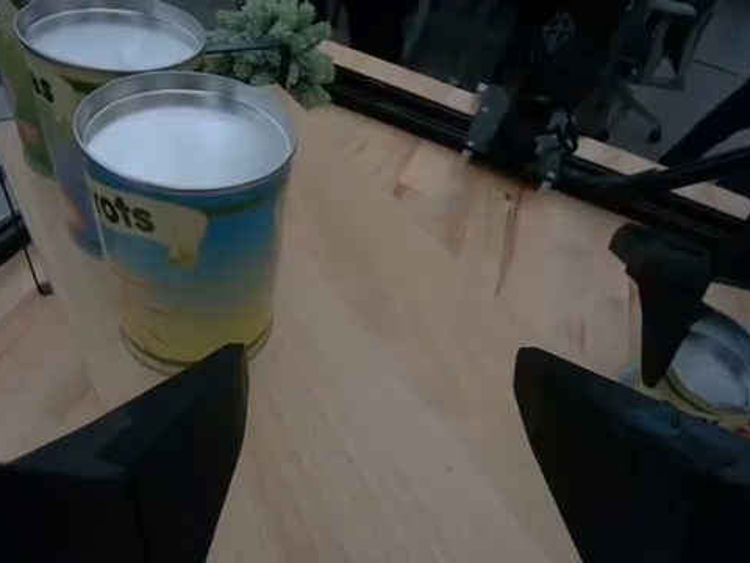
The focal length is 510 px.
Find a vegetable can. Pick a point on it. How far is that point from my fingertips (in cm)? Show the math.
Where the fingertips would meet: pixel (393, 375), depth ~ 11.0 cm
Vegetable can: pixel (185, 233), depth ~ 15.9 cm
Ahead = object depth - fingertip depth = 15.9 - 11.0 = 4.9 cm
Right of the fingertips ~ -6.1 cm
Down from the fingertips ~ -3.6 cm
Straight-line distance = sqrt(ahead**2 + right**2 + down**2) = sqrt(4.9**2 + (-6.1)**2 + (-3.6)**2) = 8.6 cm
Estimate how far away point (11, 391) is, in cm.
33.5
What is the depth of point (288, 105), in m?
0.376
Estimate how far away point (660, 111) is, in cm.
285.4
